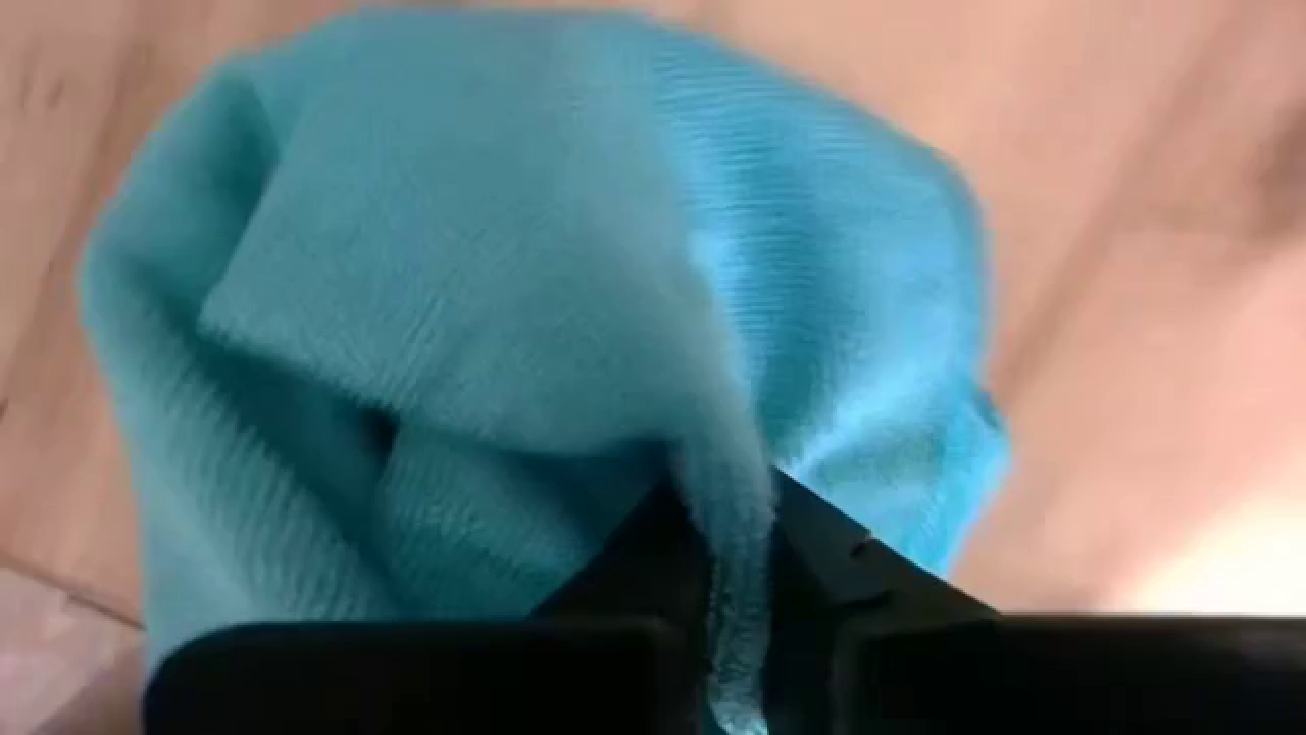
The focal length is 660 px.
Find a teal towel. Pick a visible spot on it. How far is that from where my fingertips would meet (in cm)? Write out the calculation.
Where the fingertips would meet: pixel (729, 483), depth ≈ 10.9 cm
Teal towel: pixel (731, 535), depth ≈ 8.3 cm
Forward = object depth - fingertip depth = 8.3 - 10.9 = -2.6 cm
Right of the fingertips ≈ -0.2 cm
Down from the fingertips ≈ 0.2 cm
Straight-line distance = sqrt(forward^2 + right^2 + down^2) = sqrt((-2.6)^2 + (-0.2)^2 + 0.2^2) = 2.6 cm
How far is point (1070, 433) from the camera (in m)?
0.141
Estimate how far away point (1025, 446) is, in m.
0.142
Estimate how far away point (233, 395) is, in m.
0.109
